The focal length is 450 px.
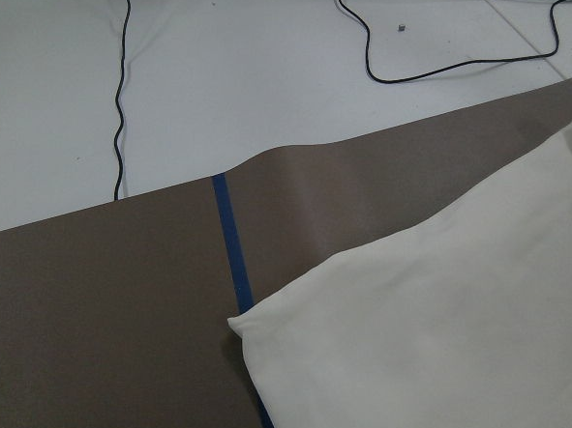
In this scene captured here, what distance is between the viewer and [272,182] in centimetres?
34.2

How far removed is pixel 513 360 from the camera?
0.246m

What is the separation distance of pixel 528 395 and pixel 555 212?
0.128m

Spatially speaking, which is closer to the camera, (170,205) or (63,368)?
(63,368)

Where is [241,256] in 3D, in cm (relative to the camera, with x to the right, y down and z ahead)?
(-3.0, 2.9, 30.8)

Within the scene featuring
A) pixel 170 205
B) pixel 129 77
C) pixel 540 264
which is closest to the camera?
pixel 540 264

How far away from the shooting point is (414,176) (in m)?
0.331

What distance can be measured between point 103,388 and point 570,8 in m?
0.704

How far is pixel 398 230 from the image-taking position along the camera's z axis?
1.003 feet

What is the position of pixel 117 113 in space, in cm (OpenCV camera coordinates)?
(-21.3, -12.8, 57.7)

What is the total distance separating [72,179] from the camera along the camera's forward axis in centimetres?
52.0

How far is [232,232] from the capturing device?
320mm

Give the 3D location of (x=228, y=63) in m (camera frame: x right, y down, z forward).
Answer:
(-0.077, -0.204, 0.614)

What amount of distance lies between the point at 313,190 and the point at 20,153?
412 mm

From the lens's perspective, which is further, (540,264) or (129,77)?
(129,77)

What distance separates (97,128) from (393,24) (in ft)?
1.368

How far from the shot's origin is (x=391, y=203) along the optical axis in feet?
1.046

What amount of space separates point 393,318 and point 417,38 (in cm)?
45.9

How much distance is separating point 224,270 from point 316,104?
12.06 inches

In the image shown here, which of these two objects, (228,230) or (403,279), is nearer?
(403,279)

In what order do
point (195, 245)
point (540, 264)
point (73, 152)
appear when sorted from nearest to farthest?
1. point (540, 264)
2. point (195, 245)
3. point (73, 152)

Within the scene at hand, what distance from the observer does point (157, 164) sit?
1.699ft

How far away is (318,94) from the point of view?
0.557 m
